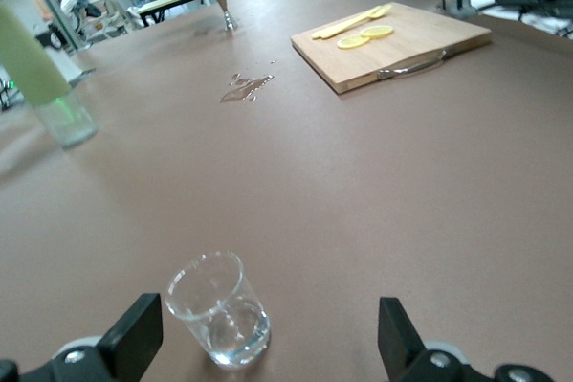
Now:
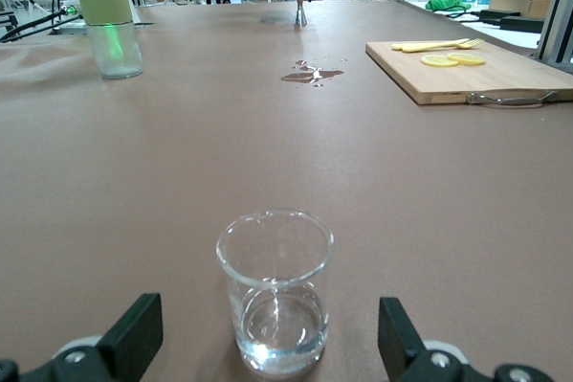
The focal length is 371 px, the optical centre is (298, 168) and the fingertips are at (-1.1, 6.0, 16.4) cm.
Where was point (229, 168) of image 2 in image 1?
[188, 208]
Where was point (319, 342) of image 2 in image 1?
[262, 330]
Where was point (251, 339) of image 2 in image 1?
[216, 349]
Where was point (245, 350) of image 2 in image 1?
[215, 357]
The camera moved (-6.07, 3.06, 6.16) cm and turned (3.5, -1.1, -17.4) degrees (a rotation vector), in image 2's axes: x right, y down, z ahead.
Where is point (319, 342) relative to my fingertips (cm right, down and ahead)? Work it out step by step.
In image 1: (262, 330)
Lens distortion: small
Corrected for the turn = (262, 330) rotated by (-3.5, 1.1, 17.4) degrees = (217, 339)
Disparity in x = 217 - 319 = -102 px
Pixels from centre = 217 - 298 = -81 px
Depth = (focal length * move right - pixels from centre * move ahead) / disparity = (371 * (-6.07) - (-81) * 6.16) / (-102) = (-2251.97 - (-498.96)) / (-102) = -1753.01 / (-102) = 17.2 cm
Right of the camera = (x - centre x) * depth / focal length = (319 - 298) * 17.2 / 371 = 1.0 cm
Down from the camera = (y - centre y) * depth / focal length = (342 - 168) * 17.2 / 371 = 8.1 cm
From the fingertips = (right, down, depth) - fingertips = (1.0, 8.1, 17.2) - (-1.1, 6.0, 16.4) = (2.1, 2.1, 0.8) cm
Between the fingers? no
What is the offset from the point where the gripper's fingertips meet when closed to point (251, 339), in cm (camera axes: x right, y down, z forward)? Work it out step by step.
In image 1: (216, 349)
Lens distortion: small
Corrected for the turn = (216, 349) rotated by (-3.5, 1.1, 17.4) degrees = (166, 343)
Disparity in x = 166 - 251 = -85 px
Pixels from centre = 166 - 298 = -132 px
Depth = (focal length * move right - pixels from centre * move ahead) / disparity = (371 * (-6.07) - (-132) * 6.16) / (-85) = (-2251.97 - (-813.12)) / (-85) = -1438.85 / (-85) = 16.9 cm
Right of the camera = (x - centre x) * depth / focal length = (251 - 298) * 16.9 / 371 = -2.1 cm
Down from the camera = (y - centre y) * depth / focal length = (339 - 168) * 16.9 / 371 = 7.8 cm
From the fingertips = (right, down, depth) - fingertips = (-2.1, 7.8, 16.9) - (-1.1, 6.0, 16.4) = (-1.0, 1.8, 0.5) cm
Between the fingers? no
